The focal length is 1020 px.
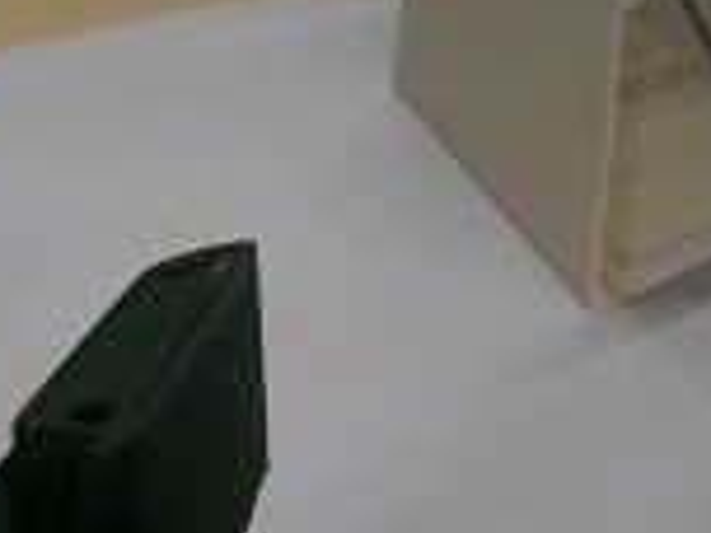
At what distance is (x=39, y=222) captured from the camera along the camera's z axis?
33.2 centimetres

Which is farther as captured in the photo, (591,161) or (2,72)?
(2,72)

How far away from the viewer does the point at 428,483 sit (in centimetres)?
27.1

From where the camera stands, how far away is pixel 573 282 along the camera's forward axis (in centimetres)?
32.0

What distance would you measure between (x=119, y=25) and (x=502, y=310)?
22.6 cm

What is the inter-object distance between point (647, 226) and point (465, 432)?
3.24 inches

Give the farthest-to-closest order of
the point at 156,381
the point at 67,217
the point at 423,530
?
the point at 67,217 > the point at 423,530 > the point at 156,381

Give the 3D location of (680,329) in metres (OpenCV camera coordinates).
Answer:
(0.103, 0.020, 0.313)

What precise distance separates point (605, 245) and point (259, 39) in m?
0.172

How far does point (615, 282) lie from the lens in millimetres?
315

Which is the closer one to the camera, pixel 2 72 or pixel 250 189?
pixel 250 189

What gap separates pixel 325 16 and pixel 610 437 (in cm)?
22.2

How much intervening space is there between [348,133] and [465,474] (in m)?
0.147

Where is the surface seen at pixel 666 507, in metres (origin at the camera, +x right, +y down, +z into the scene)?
(0.085, 0.066, 0.268)

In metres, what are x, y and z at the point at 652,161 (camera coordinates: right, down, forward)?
(0.086, -0.030, 0.285)

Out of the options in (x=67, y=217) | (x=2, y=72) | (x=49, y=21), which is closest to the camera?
(x=67, y=217)

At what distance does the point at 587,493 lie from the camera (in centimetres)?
27.0

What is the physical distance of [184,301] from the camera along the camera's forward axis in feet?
0.309

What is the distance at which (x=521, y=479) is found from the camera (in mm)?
272

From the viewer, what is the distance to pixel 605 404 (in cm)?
29.1

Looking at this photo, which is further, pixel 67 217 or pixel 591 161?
pixel 67 217

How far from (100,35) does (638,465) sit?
10.24 inches

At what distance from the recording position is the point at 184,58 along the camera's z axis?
39.7 cm
